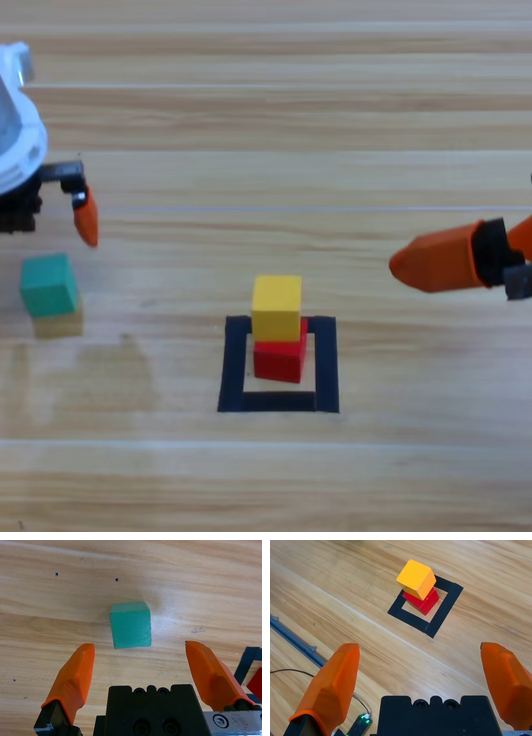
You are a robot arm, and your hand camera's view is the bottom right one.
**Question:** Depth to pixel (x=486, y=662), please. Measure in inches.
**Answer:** about 5.3 inches

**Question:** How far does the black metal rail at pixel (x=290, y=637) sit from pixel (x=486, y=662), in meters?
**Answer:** about 0.424 meters

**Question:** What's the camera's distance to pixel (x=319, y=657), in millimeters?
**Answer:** about 428 millimeters

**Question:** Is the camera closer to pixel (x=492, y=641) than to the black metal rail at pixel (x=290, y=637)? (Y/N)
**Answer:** Y

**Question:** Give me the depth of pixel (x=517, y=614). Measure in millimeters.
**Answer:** about 318 millimeters

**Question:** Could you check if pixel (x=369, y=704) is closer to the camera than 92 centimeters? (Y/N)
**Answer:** Y

